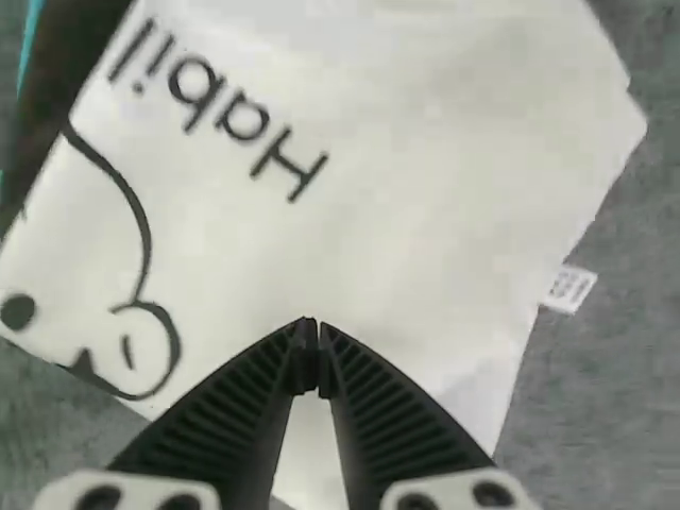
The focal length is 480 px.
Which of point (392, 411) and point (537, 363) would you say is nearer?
point (392, 411)

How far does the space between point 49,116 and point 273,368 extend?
13.3 centimetres

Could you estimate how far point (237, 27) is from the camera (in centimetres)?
17.3

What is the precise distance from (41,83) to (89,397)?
131 millimetres

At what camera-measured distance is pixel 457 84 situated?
0.627 ft

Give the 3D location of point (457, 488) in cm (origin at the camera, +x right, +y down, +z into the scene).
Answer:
(1.8, 3.6, 7.3)

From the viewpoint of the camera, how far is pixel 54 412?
0.696 feet

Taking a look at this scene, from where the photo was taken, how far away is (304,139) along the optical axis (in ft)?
0.614

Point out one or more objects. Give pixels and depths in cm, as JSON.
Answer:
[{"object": "white shirt", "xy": [404, 181], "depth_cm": 19.4}]

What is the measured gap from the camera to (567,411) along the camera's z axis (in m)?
0.272

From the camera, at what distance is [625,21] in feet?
0.653

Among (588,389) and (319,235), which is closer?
(319,235)

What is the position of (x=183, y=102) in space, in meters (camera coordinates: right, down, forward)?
(-0.056, -0.054, 0.178)

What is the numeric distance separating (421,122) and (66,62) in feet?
0.430

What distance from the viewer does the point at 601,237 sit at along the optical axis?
23.6 centimetres

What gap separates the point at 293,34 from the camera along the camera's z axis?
17.6 cm

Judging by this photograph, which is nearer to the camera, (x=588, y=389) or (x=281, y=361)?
(x=281, y=361)

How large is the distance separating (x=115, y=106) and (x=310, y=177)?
7.5 centimetres
